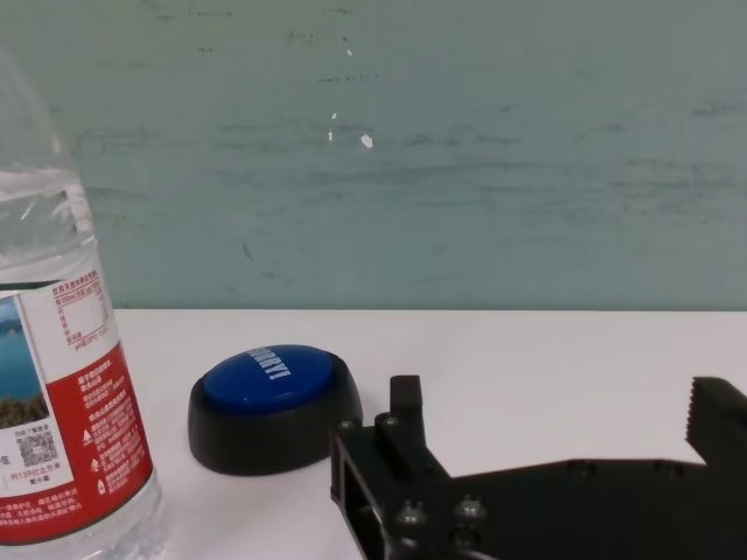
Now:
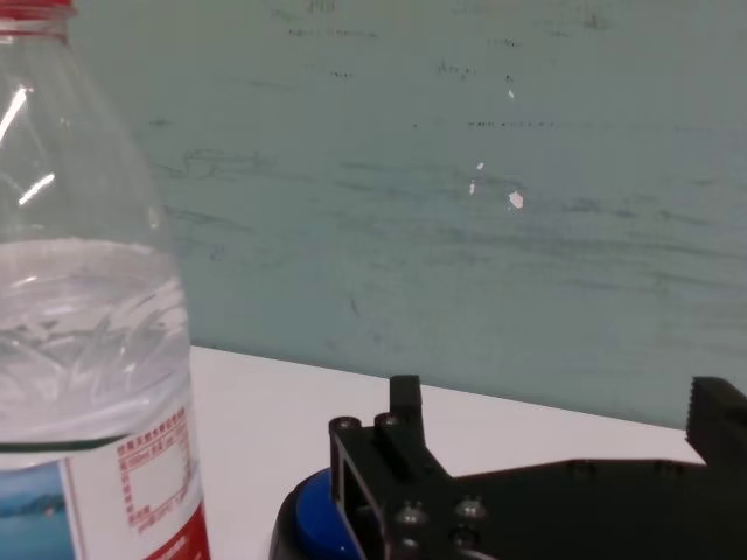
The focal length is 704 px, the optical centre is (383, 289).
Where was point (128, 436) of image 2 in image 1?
[59, 282]
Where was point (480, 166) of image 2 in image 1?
[334, 116]
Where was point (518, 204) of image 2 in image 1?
[369, 145]
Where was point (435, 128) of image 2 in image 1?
[293, 88]
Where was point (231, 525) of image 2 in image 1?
[157, 421]
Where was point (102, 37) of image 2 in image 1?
out of view
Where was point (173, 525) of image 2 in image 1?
[100, 350]
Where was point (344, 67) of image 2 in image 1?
[209, 43]
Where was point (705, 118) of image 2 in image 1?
[499, 57]
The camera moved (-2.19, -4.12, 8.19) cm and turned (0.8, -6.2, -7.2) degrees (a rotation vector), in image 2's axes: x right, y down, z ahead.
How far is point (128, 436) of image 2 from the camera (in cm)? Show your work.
In image 1: (59, 282)
Lens distortion: small
Without the rotation = (59, 282) rotated by (-0.8, 6.2, 7.2) degrees = (150, 258)
Disparity in y = 258 - 436 = -178 px
Pixels from centre = 258 - 289 = -31 px
Depth = (focal length × move down - pixels from centre × move ahead) / disparity = (704 × (-4.12) - (-31) × 8.19) / (-178) = (-2900.48 - (-253.89)) / (-178) = -2646.59 / (-178) = 14.9 cm
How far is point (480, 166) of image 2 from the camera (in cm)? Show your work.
In image 1: (334, 116)
Lens distortion: small
Without the rotation = (334, 116) rotated by (-0.8, 6.2, 7.2) degrees = (431, 126)
Disparity in x = 431 - 480 = -49 px
Pixels from centre = 431 - 383 = 48 px
Depth = (focal length × move right - pixels from centre × move ahead) / disparity = (704 × (-2.19) - 48 × 8.19) / (-49) = (-1541.76 - 393.12) / (-49) = -1934.88 / (-49) = 39.5 cm
